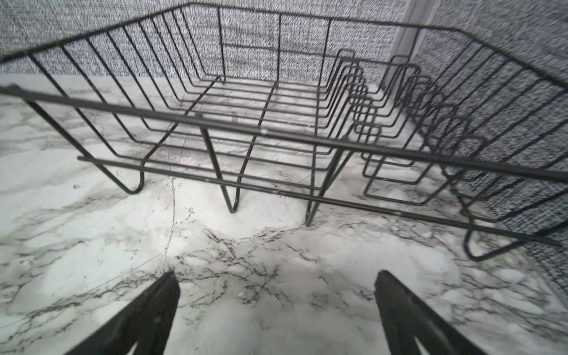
Operator: So how far away from us is the spot at (426, 243) in this picture?
Robot: 189 millimetres
Operator: Compute the depth of the spot at (304, 262) in camera coordinates.
Robot: 173 millimetres
Operator: How far is the spot at (395, 302) from where the picture was taken?
Robot: 80 millimetres
Operator: Tell me how far into the scene the spot at (152, 276) sits, measured from the camera.
Robot: 161 millimetres
Operator: camera to the spot at (65, 295) distance pls
Robot: 150 millimetres
Operator: I want the depth gap: how far behind the spot at (311, 321) is the spot at (433, 204)?
Robot: 75 millimetres
Operator: How far is the spot at (304, 262) from the spot at (65, 295)?
Robot: 186 millimetres
